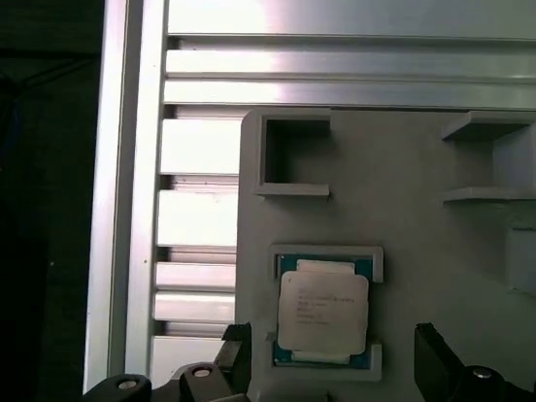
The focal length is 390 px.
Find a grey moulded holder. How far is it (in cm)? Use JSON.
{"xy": [499, 144], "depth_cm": 19.6}
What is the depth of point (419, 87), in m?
0.214
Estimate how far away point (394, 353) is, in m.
0.198
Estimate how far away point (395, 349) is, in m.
0.199
